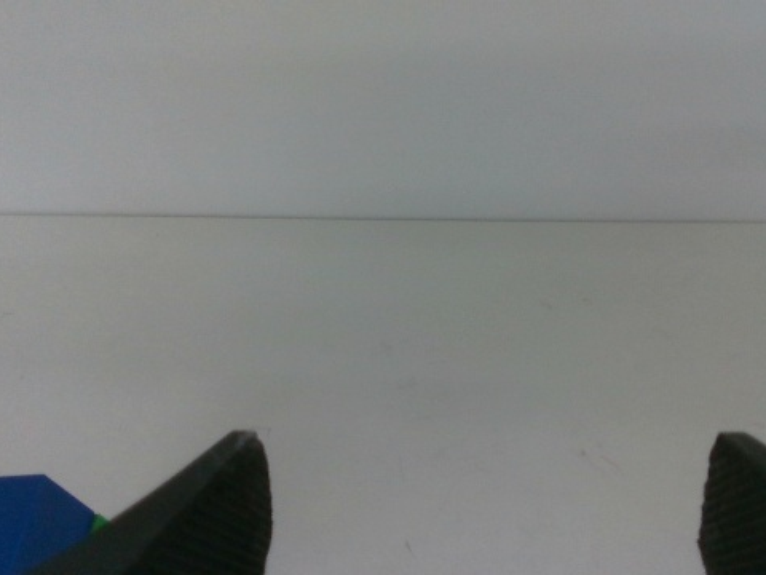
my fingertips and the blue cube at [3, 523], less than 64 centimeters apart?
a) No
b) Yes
b
